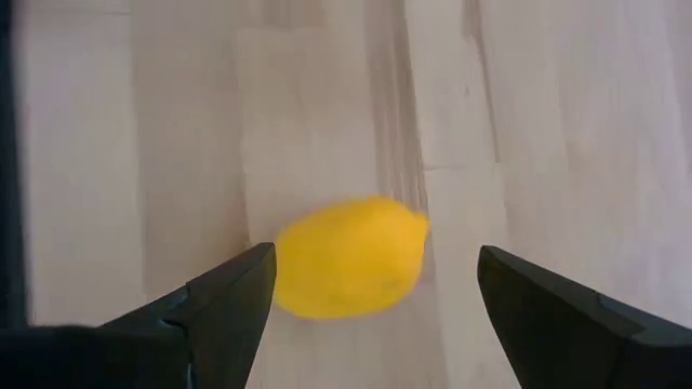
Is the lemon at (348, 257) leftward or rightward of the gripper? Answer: Left.
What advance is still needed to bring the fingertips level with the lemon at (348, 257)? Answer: Still 27 mm.
